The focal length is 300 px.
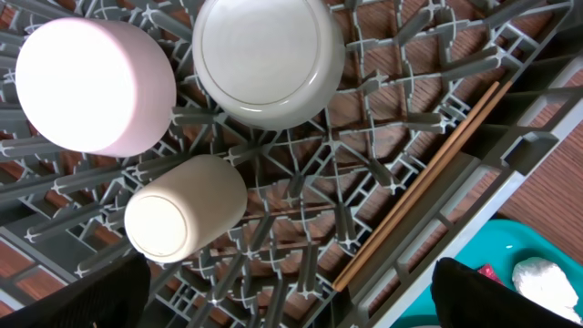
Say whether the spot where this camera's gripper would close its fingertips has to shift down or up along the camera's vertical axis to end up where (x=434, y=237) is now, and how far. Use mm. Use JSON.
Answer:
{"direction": "down", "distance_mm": 25}

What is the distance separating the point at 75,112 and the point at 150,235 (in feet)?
0.366

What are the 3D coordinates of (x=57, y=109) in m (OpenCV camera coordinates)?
(-0.177, -0.042, 0.221)

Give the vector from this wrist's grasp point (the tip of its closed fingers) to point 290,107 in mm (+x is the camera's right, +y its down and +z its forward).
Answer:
(-1, -74, 112)

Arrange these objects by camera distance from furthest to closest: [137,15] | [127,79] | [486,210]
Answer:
[137,15] > [127,79] > [486,210]

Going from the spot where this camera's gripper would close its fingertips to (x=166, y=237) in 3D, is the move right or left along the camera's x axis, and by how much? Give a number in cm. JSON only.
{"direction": "left", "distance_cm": 8.6}

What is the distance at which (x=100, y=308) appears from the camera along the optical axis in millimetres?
72

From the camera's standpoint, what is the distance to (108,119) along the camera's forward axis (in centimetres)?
22.2

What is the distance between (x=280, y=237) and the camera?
0.317m

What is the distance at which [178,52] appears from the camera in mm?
289

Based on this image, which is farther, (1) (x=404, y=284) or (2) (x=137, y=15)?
(2) (x=137, y=15)

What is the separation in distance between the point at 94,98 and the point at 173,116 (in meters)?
0.059

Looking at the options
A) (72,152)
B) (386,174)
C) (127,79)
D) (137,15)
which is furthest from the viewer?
(72,152)

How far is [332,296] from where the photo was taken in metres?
0.314

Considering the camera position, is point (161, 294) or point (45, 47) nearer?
point (45, 47)

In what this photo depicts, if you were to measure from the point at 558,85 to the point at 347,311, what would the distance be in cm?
24.4

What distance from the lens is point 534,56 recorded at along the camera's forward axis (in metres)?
0.252

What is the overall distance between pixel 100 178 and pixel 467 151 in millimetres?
339

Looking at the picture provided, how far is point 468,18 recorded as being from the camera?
0.865ft

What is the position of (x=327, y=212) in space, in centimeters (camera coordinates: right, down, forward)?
(3.5, 4.7, 29.5)

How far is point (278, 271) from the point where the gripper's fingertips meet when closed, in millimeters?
232

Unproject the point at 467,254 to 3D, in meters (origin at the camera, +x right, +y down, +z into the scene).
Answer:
(0.179, 0.091, 0.299)

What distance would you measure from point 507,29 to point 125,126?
32.7 cm

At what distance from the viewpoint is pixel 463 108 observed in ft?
0.877

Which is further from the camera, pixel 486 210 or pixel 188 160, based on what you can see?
pixel 188 160

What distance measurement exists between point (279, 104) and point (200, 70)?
0.060 metres

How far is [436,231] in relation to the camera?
0.774 ft
